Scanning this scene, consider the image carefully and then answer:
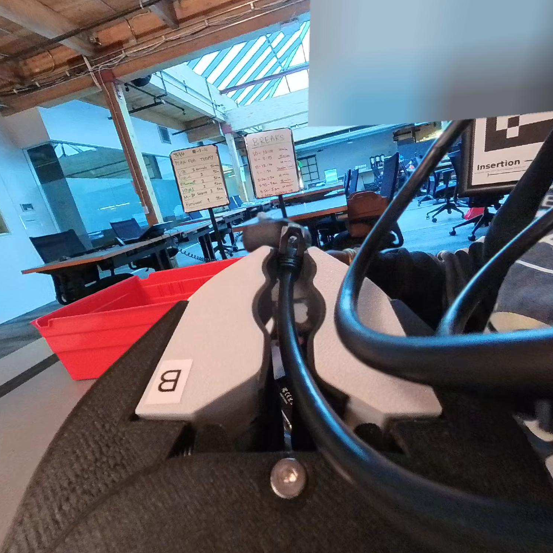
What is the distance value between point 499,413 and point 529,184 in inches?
11.86

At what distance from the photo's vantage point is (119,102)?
4379mm

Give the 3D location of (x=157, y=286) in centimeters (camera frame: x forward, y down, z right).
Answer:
(60.2, 2.0, -22.9)

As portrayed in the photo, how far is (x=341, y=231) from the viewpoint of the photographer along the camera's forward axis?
2.31 metres

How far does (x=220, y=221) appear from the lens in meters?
4.36

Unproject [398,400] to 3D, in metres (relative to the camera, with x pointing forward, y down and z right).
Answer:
(0.064, 0.027, 0.027)

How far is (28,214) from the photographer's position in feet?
16.22

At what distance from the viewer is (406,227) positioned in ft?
13.51

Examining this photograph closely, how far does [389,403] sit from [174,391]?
0.157 ft

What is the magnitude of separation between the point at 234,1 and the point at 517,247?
4.99 meters

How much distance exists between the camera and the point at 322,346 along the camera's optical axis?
7.8cm

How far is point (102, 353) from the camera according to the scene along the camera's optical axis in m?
0.42

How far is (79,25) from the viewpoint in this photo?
3914 mm

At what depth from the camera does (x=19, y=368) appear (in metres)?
0.55

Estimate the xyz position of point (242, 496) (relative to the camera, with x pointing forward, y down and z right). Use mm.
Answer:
(48, 35, -5)

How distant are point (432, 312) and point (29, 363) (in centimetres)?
67.7

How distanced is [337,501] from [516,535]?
0.078 feet
